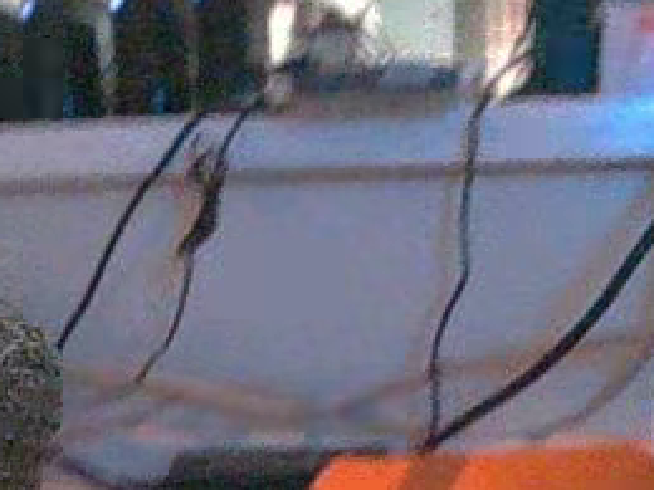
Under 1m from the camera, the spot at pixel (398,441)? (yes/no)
yes
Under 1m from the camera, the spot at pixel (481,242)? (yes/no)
yes
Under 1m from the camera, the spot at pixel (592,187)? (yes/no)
yes
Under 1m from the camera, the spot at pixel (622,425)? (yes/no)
yes
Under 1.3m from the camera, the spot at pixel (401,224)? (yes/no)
yes
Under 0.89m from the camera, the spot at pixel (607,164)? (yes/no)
yes
